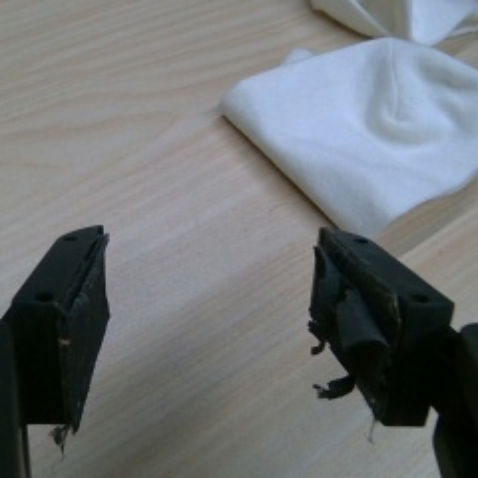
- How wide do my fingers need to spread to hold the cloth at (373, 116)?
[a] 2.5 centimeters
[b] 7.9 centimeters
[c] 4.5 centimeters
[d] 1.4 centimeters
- b
